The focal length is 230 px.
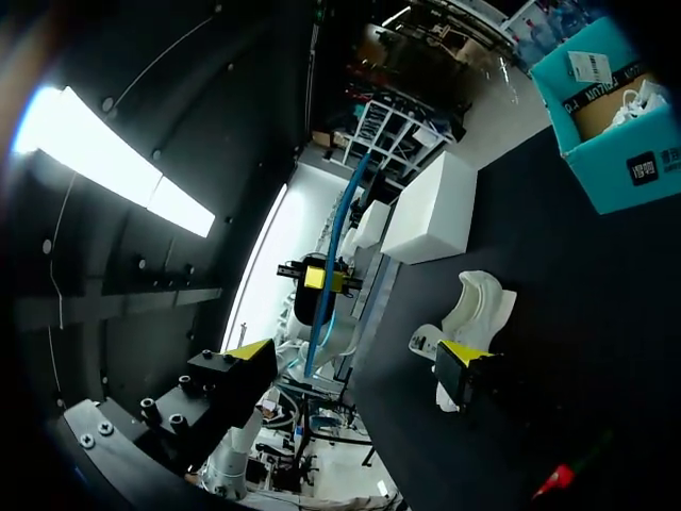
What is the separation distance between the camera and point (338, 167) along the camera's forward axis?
5.025 metres

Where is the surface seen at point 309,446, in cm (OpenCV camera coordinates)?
(-94.4, 364.7, 323.2)

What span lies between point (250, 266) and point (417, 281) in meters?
4.452

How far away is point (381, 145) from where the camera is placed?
4.045 m

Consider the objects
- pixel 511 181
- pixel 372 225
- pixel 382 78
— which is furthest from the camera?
pixel 382 78

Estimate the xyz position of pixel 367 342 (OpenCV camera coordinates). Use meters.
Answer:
(0.053, 0.398, 1.060)

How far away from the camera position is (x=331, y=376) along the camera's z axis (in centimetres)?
244.7

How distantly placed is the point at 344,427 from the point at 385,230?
2.768 m

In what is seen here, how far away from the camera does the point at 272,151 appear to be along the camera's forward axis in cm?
475.5

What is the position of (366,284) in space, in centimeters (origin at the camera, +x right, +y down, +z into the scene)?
(6.6, 15.4, 151.7)

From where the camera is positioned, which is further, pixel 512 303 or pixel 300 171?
pixel 300 171

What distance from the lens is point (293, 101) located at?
3.196 m

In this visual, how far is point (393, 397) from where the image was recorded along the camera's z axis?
620mm

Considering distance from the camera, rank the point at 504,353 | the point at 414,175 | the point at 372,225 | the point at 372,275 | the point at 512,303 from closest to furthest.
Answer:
the point at 504,353, the point at 512,303, the point at 372,275, the point at 372,225, the point at 414,175

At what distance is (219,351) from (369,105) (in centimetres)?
578.2

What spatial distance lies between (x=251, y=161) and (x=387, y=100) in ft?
10.299

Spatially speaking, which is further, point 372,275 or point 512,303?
point 372,275

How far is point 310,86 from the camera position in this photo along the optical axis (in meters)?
3.133

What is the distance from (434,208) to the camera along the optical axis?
0.565 meters

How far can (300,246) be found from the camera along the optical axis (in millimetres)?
4759

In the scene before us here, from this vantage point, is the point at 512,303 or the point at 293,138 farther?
the point at 293,138

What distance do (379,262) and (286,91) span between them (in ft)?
11.761

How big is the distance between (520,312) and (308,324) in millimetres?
392
